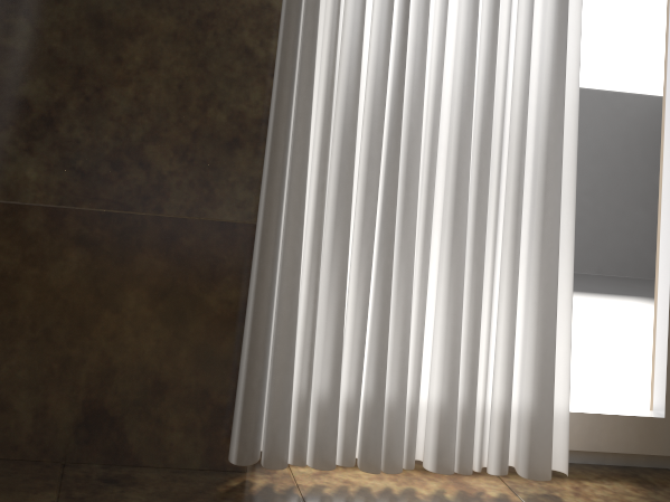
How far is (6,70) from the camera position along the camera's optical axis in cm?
139

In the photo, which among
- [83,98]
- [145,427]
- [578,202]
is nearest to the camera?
[83,98]

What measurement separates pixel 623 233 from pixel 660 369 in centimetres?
276

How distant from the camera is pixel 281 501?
147cm

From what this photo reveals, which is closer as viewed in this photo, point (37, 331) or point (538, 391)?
point (37, 331)

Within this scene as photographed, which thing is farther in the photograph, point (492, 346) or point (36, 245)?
point (492, 346)

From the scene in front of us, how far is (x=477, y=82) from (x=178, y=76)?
1.53 ft

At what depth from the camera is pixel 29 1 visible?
4.54 ft

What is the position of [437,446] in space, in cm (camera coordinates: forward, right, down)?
(155, 15, 27)

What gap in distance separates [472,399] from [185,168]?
1.78 ft

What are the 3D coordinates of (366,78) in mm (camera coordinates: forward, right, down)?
(1472, 50, -255)

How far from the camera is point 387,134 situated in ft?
4.91

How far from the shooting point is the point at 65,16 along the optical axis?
1.40m

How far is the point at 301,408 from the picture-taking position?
4.94ft

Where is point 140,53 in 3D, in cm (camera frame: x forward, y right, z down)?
(143, -29, -29)

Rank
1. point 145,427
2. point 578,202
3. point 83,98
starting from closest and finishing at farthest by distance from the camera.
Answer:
point 83,98 < point 145,427 < point 578,202

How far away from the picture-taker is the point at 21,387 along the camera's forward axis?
1467mm

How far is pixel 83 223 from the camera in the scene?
4.76 ft

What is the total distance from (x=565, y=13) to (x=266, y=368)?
70 cm

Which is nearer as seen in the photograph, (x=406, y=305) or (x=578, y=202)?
(x=406, y=305)

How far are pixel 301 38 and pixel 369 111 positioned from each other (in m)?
0.15

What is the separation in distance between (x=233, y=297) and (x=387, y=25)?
1.54ft

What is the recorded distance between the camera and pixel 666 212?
178 cm
